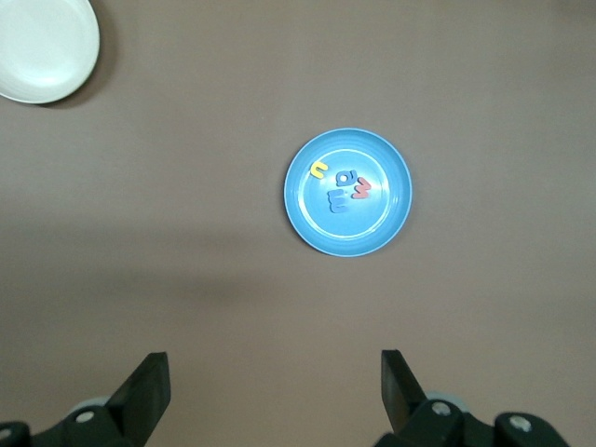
Aiming the end effector at the blue plate at (348, 182) requires, in the camera image, a move up.
Horizontally, the blue plate at (348, 182) is offset from the gripper to the right.
The range from the camera to the blue plate at (348, 182) is 0.570 metres.
